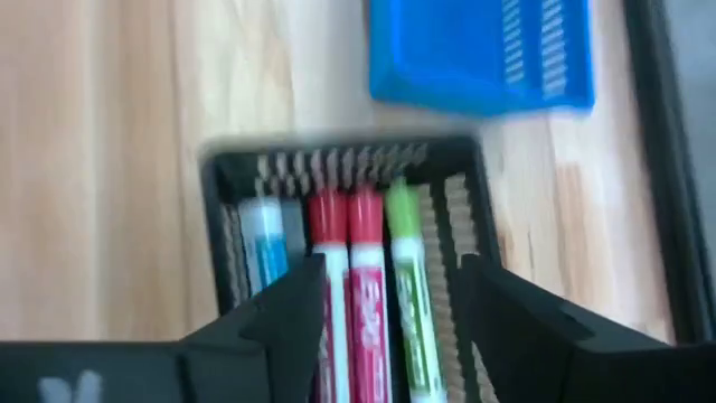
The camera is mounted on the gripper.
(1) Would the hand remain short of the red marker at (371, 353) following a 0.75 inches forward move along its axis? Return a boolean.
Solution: True
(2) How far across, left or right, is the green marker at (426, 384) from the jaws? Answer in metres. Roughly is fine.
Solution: Around 0.02 metres right.
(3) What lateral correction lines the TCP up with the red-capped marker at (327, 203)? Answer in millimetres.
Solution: 25 millimetres left to line up with the red-capped marker at (327, 203).
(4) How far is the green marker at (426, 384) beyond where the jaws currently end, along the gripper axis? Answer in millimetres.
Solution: Something like 37 millimetres.
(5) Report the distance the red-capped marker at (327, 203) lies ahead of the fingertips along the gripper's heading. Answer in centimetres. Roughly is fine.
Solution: 6 centimetres.
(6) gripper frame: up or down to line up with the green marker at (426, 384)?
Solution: For pointing at the green marker at (426, 384), the required vertical shift in the tool frame is down.
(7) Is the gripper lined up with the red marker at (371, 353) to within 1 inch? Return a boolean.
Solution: False
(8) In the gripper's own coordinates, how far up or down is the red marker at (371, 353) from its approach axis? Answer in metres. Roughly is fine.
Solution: The TCP, moving up or down in the gripper's frame to center on the red marker at (371, 353), needs to go 0.07 metres down.
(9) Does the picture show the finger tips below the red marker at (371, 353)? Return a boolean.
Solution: False.
